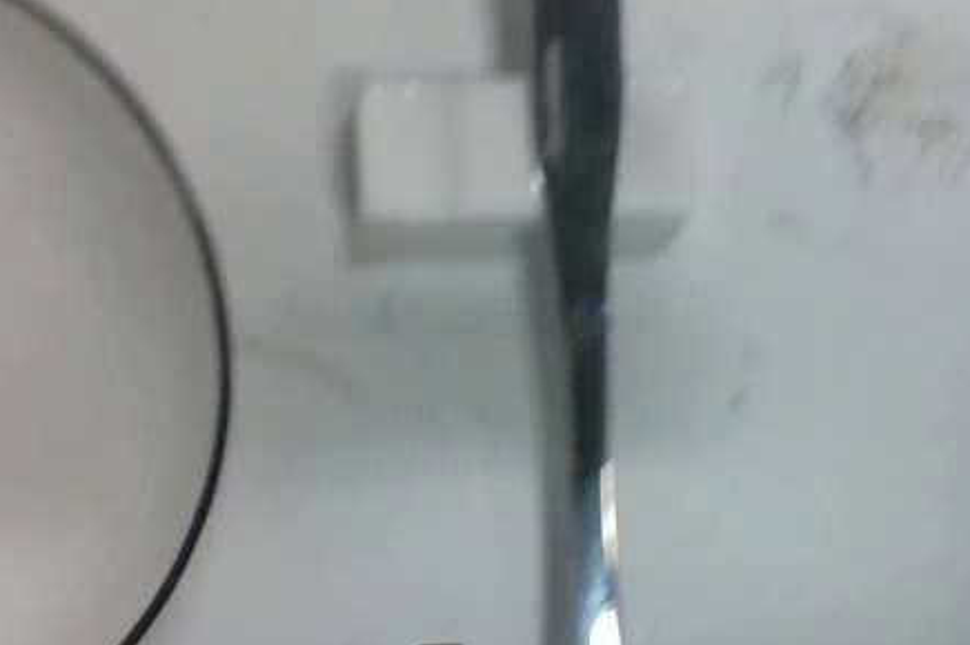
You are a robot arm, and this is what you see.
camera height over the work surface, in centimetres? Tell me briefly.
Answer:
It's 28.9 cm up.
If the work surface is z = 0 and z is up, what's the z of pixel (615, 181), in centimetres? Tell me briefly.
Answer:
Its height is 1.7 cm.
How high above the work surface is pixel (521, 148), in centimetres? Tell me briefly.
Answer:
It's 1.5 cm up.
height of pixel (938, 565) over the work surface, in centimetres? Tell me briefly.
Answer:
Its height is 0.0 cm.
